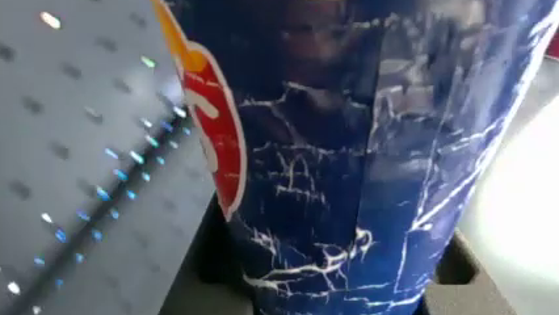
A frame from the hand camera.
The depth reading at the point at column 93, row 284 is twenty-one centimetres.
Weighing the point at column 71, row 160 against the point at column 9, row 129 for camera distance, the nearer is the point at column 9, row 129.
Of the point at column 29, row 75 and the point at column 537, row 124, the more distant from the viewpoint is the point at column 537, row 124.
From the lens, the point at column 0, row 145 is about seventeen centimetres away.
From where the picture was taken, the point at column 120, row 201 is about twenty-three centimetres away.
